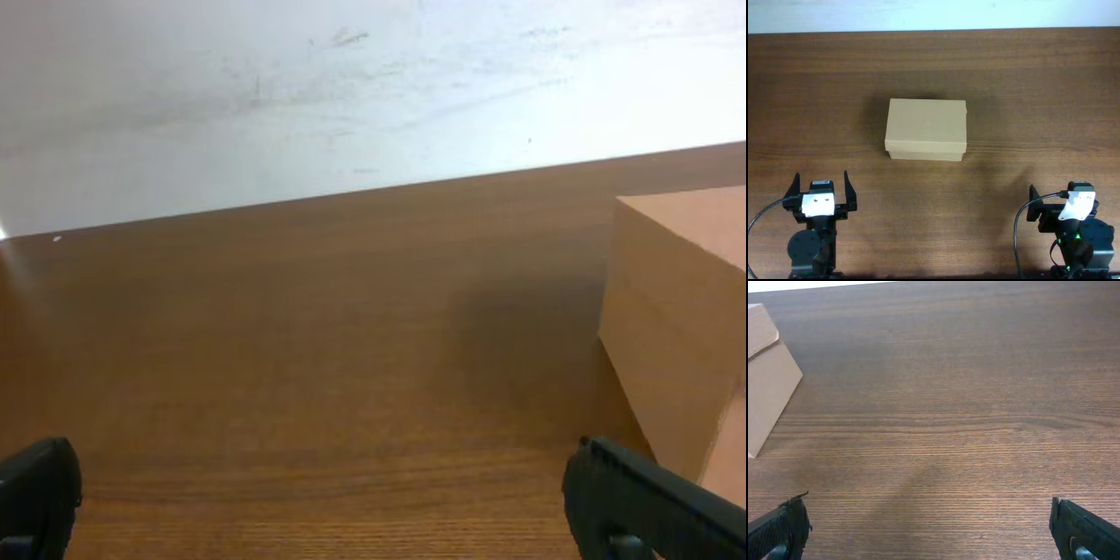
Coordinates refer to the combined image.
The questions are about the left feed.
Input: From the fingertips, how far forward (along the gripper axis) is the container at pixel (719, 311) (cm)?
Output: 9.3
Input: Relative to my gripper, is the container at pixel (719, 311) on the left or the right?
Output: right
